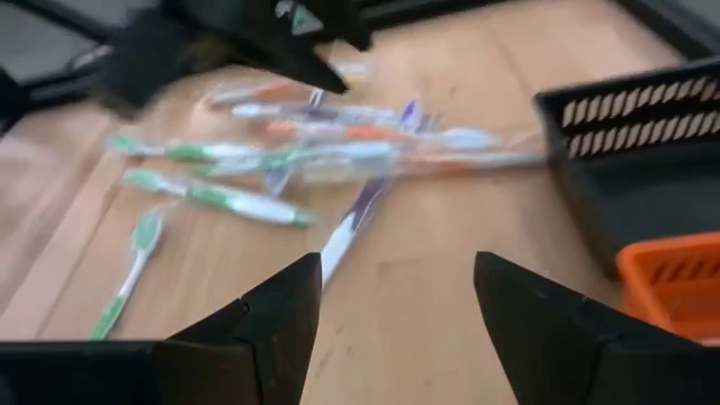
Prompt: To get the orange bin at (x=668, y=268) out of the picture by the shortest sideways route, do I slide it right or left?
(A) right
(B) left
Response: A

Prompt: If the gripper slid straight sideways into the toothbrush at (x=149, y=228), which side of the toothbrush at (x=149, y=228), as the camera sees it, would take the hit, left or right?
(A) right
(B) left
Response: A

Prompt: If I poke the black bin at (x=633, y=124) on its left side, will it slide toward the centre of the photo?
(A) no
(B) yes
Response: A

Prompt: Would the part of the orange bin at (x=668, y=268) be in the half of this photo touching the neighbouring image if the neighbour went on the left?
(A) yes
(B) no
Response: B

